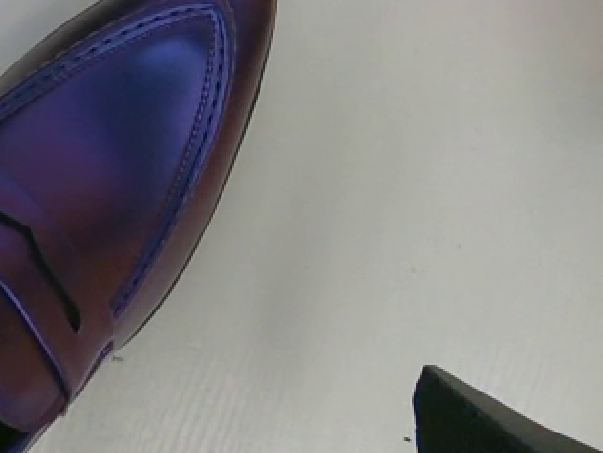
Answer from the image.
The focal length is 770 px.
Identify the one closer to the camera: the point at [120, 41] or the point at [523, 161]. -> The point at [120, 41].
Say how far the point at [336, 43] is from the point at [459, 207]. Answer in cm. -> 9.4 cm.
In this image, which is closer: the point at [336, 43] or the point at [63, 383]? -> The point at [63, 383].
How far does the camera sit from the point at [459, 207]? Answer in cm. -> 36.8 cm.
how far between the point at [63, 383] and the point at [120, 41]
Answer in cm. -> 11.5 cm.
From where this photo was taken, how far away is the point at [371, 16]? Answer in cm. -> 35.4 cm.
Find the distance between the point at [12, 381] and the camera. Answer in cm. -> 20.6 cm.
